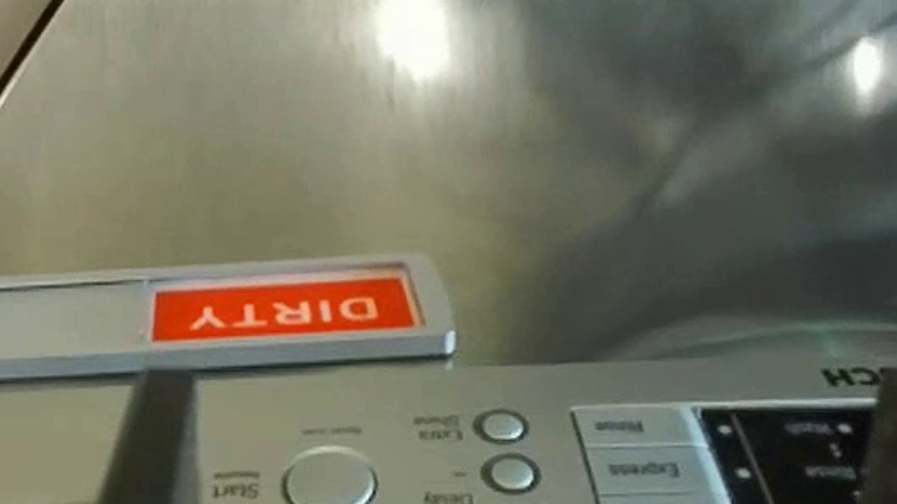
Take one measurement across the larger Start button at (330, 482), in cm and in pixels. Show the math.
Real size ~ 2.2 cm
Edges: (281, 482), (377, 482)
Apparent size = 377 - 281 = 96 px
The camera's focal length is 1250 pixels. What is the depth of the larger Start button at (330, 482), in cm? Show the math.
Distance from the camera = focal length * real size / apparent size = 1250 * 2.2 / 96 = 28.6 cm
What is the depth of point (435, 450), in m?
0.29
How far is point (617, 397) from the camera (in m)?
0.30
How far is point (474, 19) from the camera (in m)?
0.69
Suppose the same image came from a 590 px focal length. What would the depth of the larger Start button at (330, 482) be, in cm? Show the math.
Distance from the camera = focal length * real size / apparent size = 590 * 2.2 / 96 = 13.5 cm
